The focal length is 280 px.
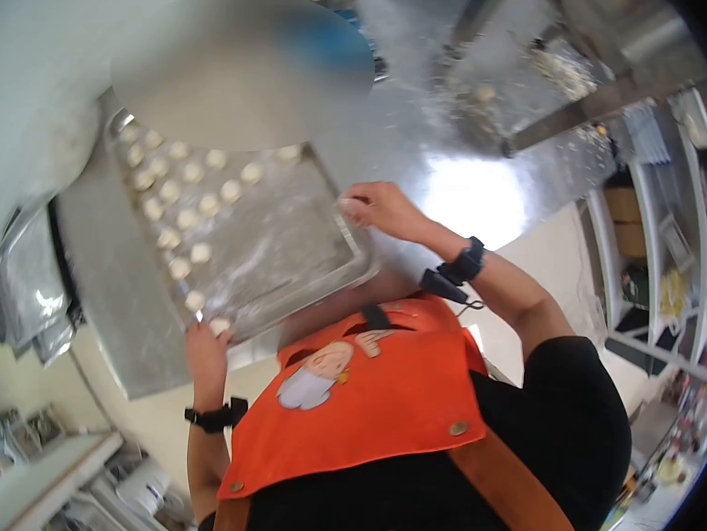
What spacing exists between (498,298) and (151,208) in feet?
2.065

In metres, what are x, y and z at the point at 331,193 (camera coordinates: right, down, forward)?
(-0.038, -0.128, 0.491)

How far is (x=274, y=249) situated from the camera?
488mm

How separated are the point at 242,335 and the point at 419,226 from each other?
37.5 centimetres

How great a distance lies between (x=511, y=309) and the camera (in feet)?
1.110

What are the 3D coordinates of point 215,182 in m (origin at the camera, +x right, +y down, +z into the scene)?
(-0.248, -0.152, 0.456)

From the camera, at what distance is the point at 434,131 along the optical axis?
0.499 m

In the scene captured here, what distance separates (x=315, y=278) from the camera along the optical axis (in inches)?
19.78

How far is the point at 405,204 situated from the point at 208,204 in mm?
346

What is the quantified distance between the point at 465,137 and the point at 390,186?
27.5cm

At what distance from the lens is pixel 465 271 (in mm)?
351

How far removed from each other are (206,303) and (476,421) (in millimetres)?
484

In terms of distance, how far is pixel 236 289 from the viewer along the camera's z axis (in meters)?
0.488

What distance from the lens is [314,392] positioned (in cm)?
28.0

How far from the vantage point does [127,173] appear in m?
0.429

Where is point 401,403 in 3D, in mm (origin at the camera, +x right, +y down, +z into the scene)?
(42, 112, 211)

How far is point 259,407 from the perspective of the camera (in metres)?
0.299
